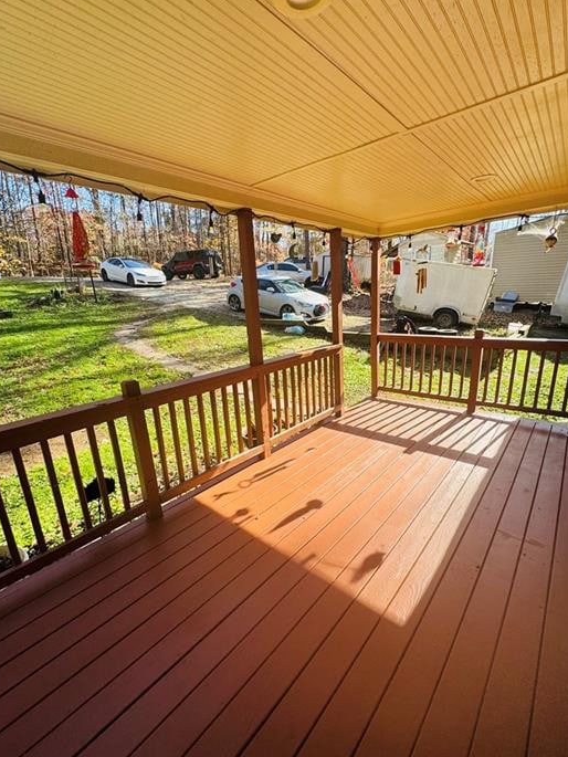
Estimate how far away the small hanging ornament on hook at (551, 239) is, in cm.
350.6
